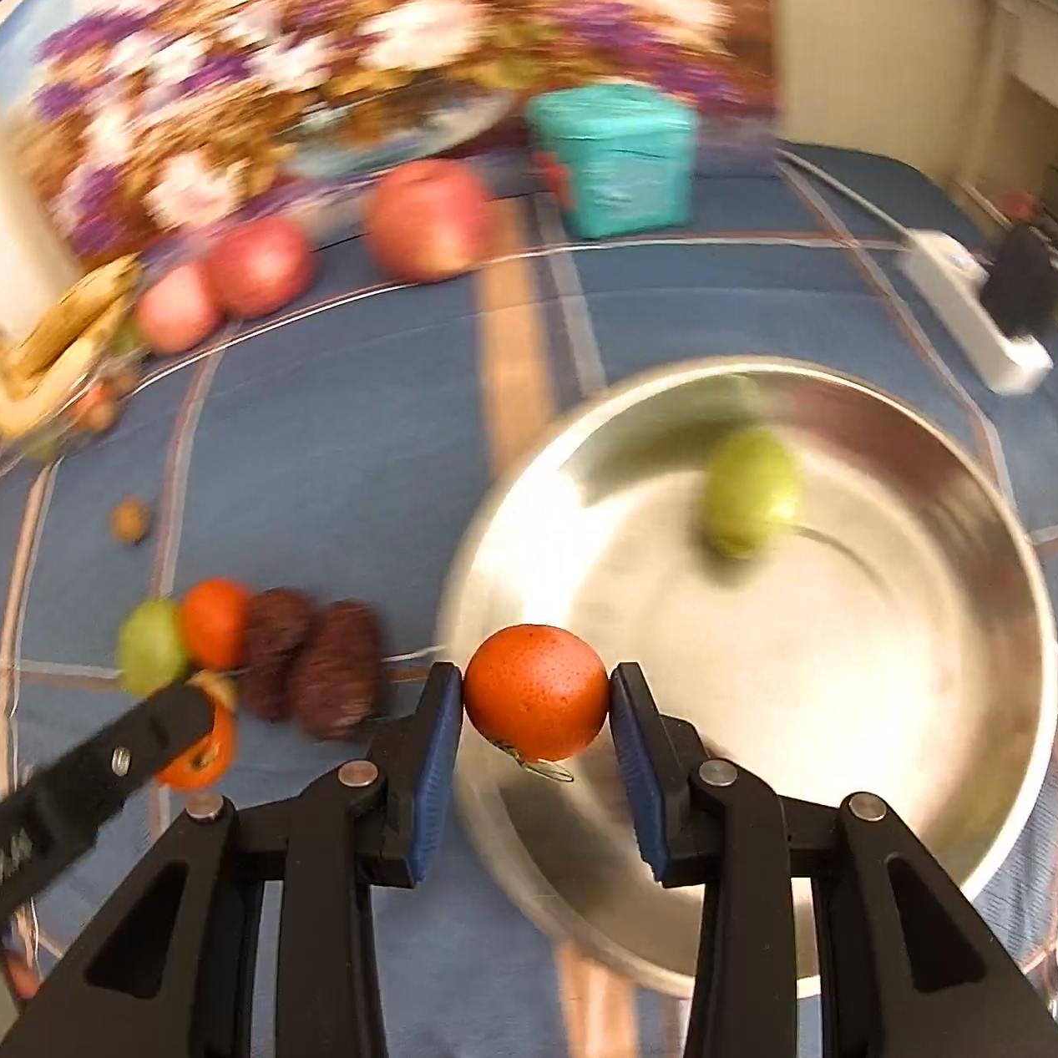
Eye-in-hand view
Query: What does the orange located at (534, 686) measure across? In centimeters, please. Return JSON.
Result: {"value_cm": 3.3}
Query: I want to know how far the orange located at (534, 686) is from the camera. In centimeters, please. Return JSON.
Result: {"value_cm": 10.5}
